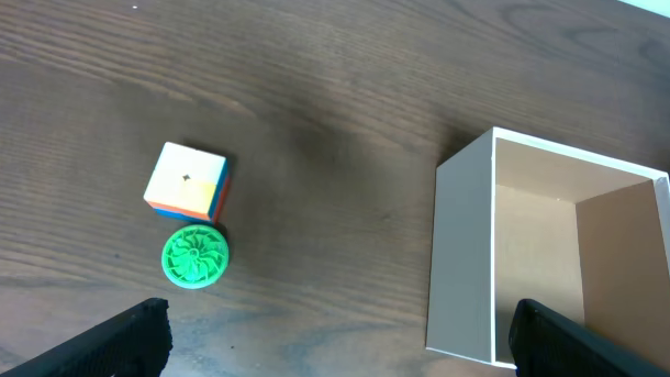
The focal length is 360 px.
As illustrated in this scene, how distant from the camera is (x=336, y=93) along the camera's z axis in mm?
394

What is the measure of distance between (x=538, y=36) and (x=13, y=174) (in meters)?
0.624

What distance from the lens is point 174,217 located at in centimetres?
31.1

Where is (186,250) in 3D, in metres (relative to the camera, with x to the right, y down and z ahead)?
(-0.120, 0.050, 0.287)

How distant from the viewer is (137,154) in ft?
1.073

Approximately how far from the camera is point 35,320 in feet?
0.893

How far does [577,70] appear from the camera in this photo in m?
0.493

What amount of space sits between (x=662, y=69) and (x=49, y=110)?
793 millimetres

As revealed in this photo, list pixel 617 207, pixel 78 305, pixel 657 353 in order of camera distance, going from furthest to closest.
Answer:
pixel 617 207
pixel 657 353
pixel 78 305

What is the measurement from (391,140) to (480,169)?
0.375 feet

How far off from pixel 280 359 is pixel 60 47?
0.358 metres

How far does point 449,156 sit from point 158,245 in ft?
1.016

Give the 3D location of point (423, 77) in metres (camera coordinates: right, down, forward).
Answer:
(0.106, -0.133, 0.428)

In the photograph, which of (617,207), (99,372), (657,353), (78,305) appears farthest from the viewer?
(617,207)

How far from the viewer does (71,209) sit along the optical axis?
0.301 meters

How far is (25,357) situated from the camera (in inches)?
10.40

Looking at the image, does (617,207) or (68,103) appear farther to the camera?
(617,207)

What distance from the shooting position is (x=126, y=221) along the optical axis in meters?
0.308

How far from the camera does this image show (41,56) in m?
0.334

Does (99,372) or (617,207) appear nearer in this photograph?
(99,372)

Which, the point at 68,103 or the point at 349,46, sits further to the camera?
the point at 349,46

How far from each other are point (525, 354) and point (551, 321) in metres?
0.016

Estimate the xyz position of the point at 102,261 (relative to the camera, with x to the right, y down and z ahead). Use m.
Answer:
(-0.193, 0.060, 0.294)
